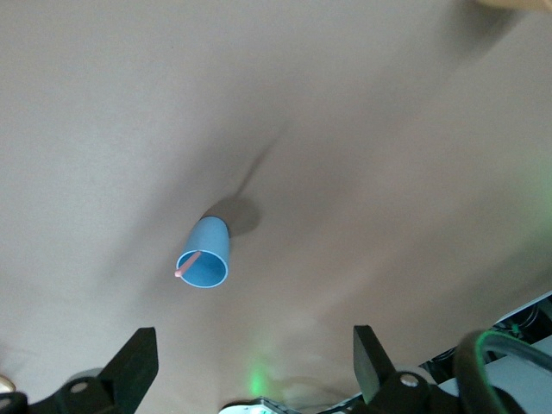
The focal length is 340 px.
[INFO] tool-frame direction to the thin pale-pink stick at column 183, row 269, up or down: Down.
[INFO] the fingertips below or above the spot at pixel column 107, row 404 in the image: Above.
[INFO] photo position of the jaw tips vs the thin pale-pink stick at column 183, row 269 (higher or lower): Lower.
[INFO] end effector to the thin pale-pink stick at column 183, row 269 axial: 31.4 cm.
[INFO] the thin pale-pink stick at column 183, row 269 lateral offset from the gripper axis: 12.3 cm to the left.
